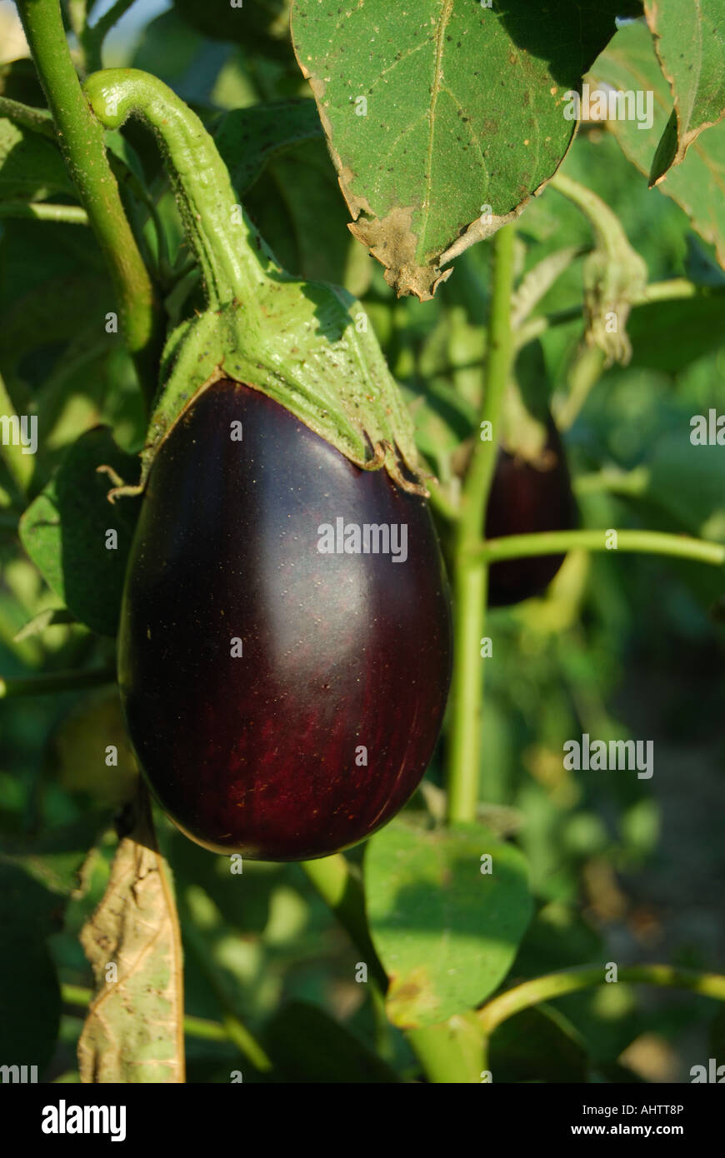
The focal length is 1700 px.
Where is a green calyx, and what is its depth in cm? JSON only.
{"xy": [257, 308], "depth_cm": 47.5}
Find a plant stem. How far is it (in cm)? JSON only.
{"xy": [467, 540], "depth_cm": 59.6}
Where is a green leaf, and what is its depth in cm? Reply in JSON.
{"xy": [443, 917], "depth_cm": 54.1}
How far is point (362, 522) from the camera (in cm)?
46.8
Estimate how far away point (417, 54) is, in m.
0.43
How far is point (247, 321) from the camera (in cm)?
47.2
